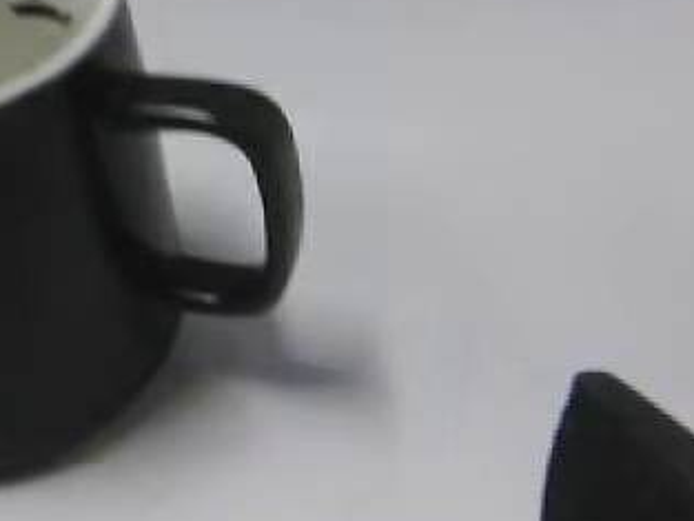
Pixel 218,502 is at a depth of 210mm.
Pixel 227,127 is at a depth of 183mm.
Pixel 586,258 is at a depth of 261mm.
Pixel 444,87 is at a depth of 310mm.
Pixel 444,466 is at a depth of 217mm.
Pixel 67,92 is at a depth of 173mm.
